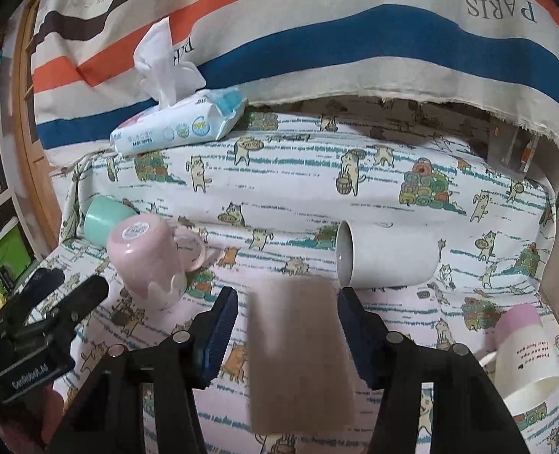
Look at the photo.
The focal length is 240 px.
Identify the one closer to the camera: the spot at pixel <356, 341> or the spot at pixel <150, 233>. -> I'd say the spot at pixel <356, 341>.
At what distance from the camera does the spot at pixel <196, 43> appear? -> 0.262m.
How much distance separates the camera from the spot at pixel <366, 343>? -> About 0.075m.
